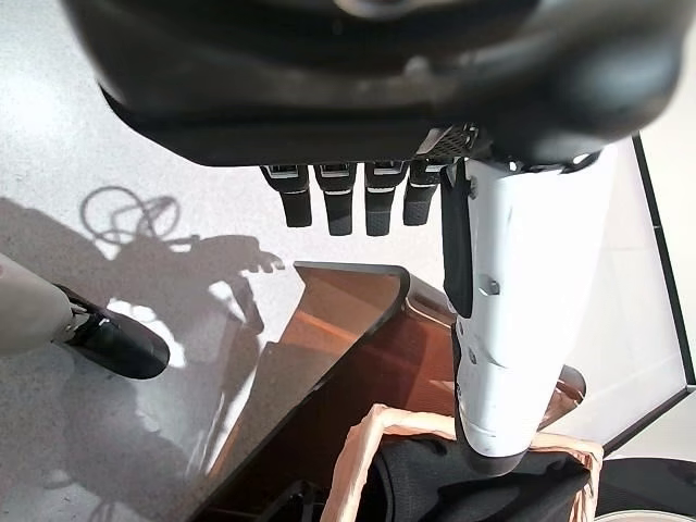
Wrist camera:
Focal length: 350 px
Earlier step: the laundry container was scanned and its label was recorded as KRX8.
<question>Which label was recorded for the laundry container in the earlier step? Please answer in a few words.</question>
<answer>KRX8</answer>
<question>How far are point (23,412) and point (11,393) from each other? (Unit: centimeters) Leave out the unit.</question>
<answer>2.8</answer>
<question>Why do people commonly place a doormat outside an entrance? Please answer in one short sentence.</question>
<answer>A doormat allows people to wipe dirt and moisture from their shoes before entering.</answer>
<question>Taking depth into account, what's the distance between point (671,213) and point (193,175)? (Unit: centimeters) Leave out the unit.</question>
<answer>169.1</answer>
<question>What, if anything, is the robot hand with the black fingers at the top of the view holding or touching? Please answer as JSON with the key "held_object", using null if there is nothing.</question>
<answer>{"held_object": null}</answer>
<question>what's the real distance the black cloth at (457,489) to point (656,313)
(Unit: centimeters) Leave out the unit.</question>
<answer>152.6</answer>
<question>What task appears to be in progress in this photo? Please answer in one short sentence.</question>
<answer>The robot appears to be working near a fabric-lined container of dark cloth, possibly to handle laundry.</answer>
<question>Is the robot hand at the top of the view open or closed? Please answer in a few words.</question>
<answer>It is open.</answer>
